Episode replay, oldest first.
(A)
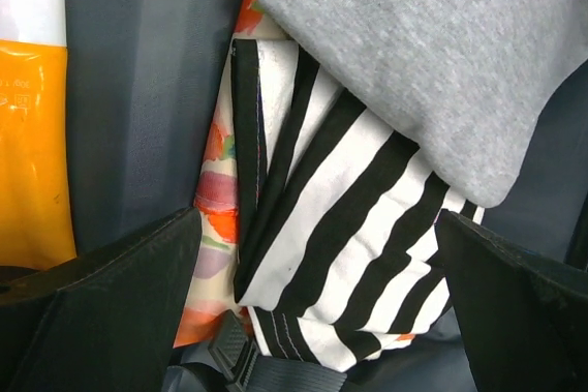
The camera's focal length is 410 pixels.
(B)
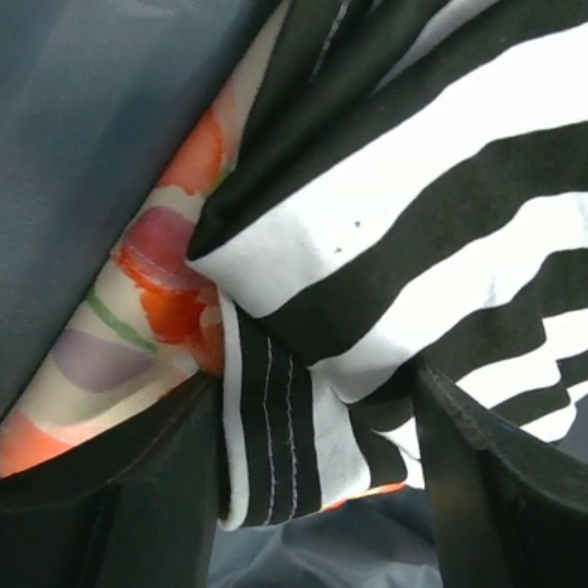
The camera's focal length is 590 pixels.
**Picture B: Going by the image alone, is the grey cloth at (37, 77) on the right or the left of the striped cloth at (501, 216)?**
left

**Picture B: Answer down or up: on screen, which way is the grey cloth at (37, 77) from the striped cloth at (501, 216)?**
up

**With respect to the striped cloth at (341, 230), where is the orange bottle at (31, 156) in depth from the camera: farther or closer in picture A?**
closer

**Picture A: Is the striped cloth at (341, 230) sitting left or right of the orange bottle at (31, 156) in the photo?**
right

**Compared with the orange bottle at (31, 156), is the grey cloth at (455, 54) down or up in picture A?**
up

